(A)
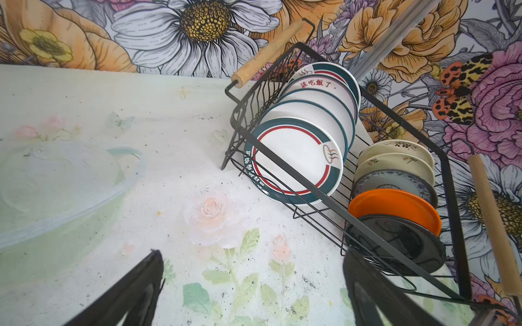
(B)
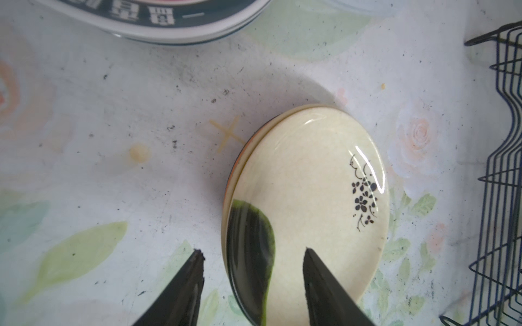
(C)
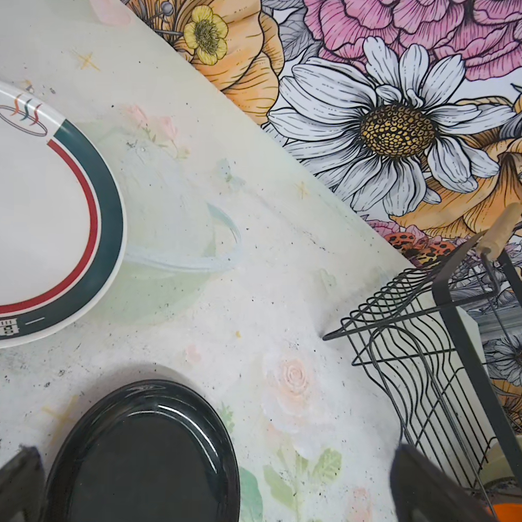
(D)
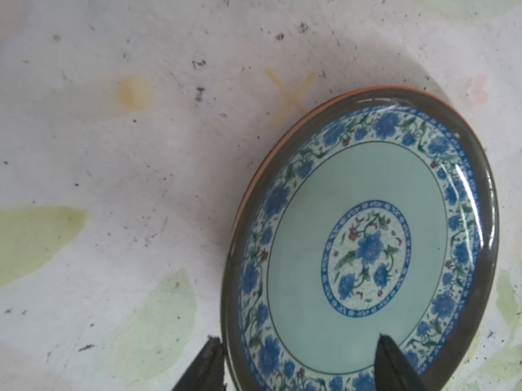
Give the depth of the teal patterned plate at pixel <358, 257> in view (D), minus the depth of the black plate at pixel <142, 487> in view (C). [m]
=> -0.093 m.
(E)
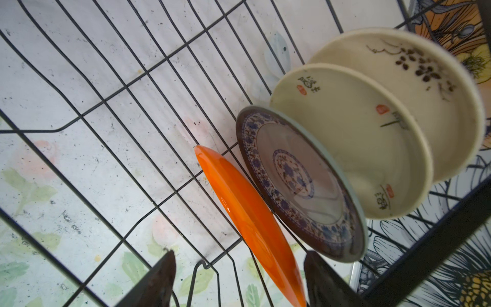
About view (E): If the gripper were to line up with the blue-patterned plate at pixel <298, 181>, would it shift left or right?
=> Right.
